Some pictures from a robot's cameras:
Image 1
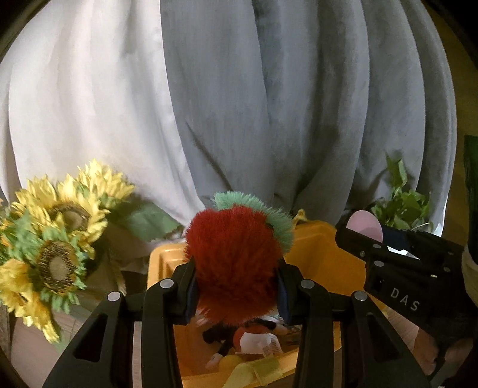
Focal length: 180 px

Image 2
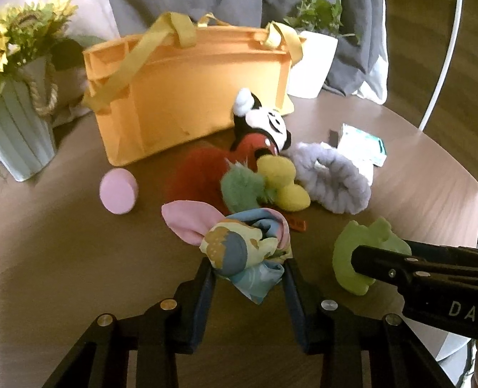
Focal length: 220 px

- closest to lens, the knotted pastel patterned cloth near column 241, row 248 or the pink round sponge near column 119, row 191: The knotted pastel patterned cloth
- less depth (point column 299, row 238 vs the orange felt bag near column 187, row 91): Point column 299, row 238
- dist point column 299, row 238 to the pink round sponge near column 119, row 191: 15.8cm
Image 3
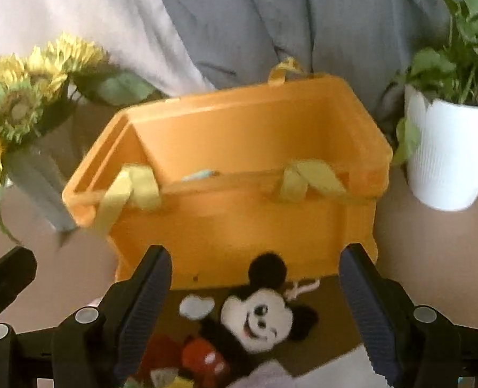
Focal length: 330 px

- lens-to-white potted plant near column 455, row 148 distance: 28.3cm
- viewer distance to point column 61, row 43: 33.5cm
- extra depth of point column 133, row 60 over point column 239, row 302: 17.1cm
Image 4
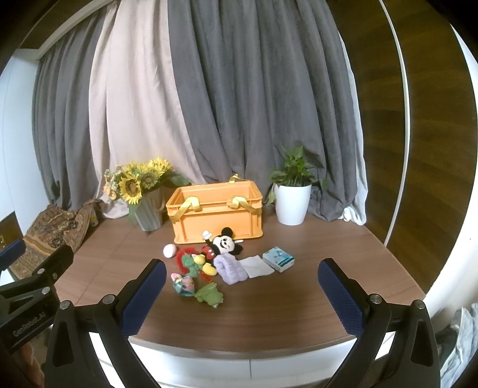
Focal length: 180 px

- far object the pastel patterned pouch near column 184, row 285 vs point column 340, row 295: The pastel patterned pouch near column 184, row 285
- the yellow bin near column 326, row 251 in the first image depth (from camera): 27.6cm
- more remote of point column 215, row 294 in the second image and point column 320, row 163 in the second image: Point column 320, row 163 in the second image
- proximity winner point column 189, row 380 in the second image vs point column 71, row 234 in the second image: Point column 189, row 380 in the second image
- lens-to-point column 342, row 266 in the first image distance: 24.0cm
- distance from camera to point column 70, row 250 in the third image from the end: 15.0cm
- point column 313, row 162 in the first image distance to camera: 30.8cm
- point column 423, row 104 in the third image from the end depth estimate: 40.3cm
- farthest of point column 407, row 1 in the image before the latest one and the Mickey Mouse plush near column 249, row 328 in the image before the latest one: Point column 407, row 1 in the image before the latest one
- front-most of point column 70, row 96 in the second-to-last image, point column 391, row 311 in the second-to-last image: Point column 391, row 311 in the second-to-last image
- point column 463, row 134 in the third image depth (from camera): 26.7cm
